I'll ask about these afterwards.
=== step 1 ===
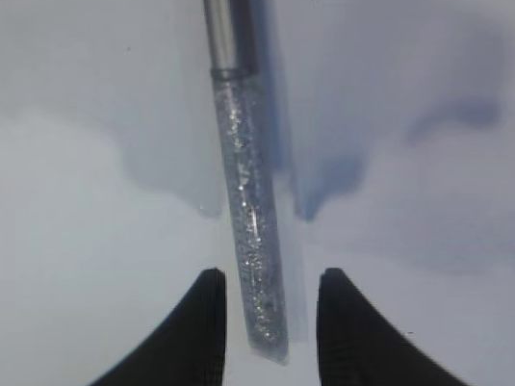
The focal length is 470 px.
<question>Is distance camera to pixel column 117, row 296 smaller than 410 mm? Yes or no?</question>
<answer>Yes.</answer>
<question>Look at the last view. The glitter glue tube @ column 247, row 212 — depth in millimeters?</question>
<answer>143 mm.</answer>
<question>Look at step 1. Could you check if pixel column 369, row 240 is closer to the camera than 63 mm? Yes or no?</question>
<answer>No.</answer>
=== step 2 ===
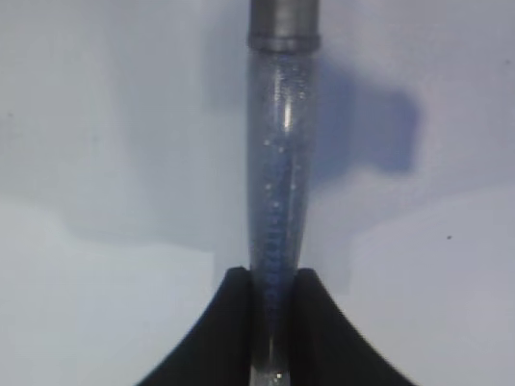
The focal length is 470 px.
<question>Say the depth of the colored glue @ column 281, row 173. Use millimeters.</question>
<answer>97 mm.</answer>
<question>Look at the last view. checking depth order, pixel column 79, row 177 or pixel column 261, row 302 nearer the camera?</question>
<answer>Pixel column 261, row 302.</answer>
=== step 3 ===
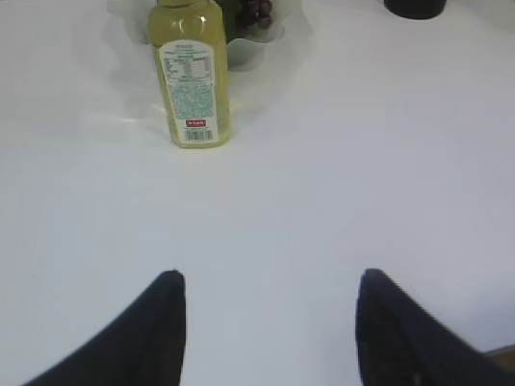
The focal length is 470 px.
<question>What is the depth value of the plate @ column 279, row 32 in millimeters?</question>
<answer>530 mm.</answer>
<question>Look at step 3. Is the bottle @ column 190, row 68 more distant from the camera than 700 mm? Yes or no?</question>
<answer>No.</answer>
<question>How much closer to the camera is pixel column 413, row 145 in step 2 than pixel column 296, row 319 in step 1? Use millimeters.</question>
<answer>35 mm.</answer>
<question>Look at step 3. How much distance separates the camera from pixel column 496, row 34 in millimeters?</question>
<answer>580 mm.</answer>
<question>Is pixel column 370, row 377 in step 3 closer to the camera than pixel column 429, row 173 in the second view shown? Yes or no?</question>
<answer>Yes.</answer>
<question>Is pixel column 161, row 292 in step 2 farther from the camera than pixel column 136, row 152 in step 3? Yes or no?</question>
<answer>No.</answer>
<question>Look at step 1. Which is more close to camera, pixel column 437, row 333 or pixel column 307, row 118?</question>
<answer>Pixel column 307, row 118.</answer>
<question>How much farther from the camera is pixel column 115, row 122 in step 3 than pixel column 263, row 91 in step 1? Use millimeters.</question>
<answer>358 mm.</answer>
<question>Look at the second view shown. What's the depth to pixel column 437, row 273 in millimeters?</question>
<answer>148 mm.</answer>
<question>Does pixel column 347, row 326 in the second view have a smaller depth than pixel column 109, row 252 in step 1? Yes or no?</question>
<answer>Yes.</answer>
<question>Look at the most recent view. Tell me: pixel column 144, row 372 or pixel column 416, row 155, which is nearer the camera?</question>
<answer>Pixel column 144, row 372.</answer>
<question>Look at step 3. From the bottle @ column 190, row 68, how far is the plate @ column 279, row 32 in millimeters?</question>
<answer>178 mm.</answer>
